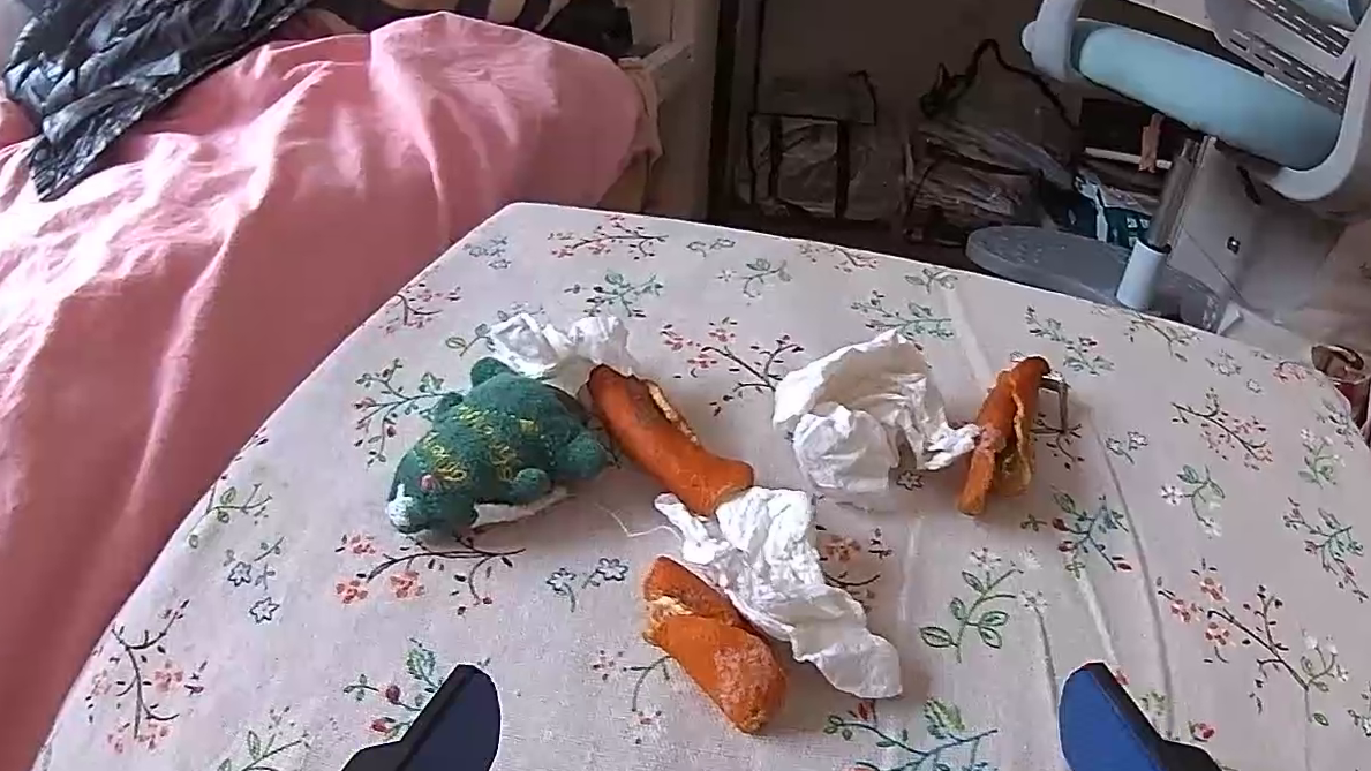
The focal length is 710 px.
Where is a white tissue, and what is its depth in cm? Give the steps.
Pixel: (846, 409)
Endpoints: (838, 350), (895, 465)
Size in pixels = sqrt((895 - 838)^2 + (465 - 350)^2) = 128 px
Physical size ≈ 4.1 cm
Distance = focal length * physical size / size in pixels = 710 * 4.1 / 128 = 22.7 cm
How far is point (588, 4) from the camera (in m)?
0.683
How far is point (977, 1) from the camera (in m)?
1.243
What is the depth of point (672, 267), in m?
0.323
